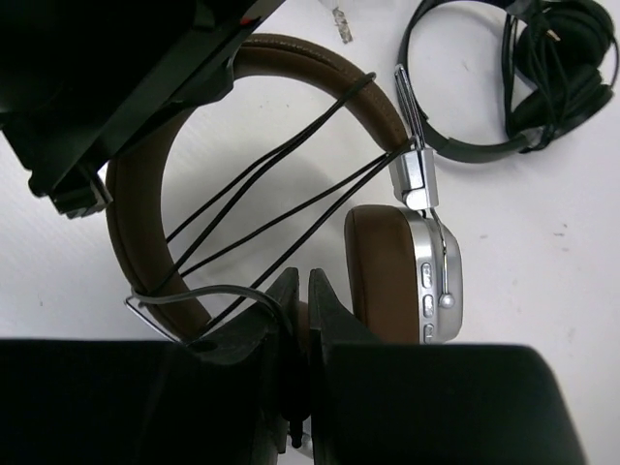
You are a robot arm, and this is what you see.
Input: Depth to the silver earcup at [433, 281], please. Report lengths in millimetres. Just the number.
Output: 150
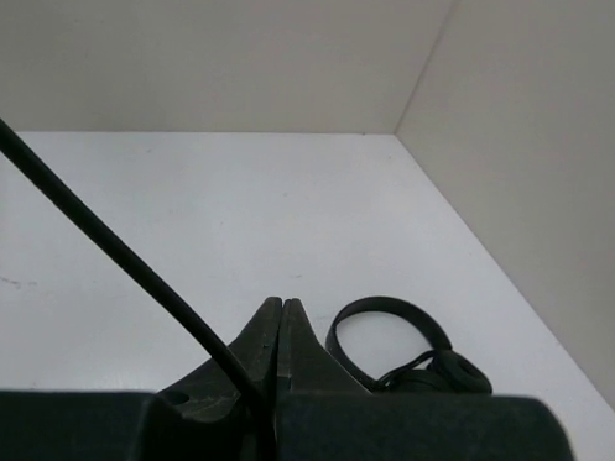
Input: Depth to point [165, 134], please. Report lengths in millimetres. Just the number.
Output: 728
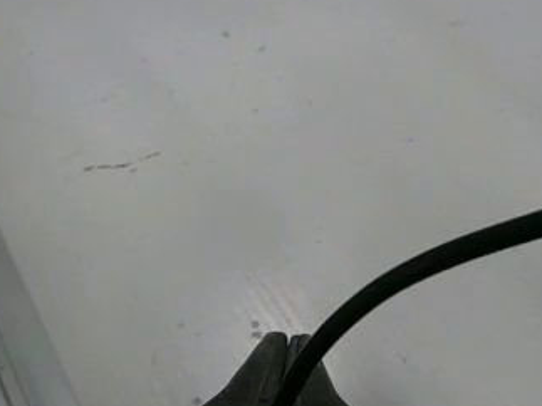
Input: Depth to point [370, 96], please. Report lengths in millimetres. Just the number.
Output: 355
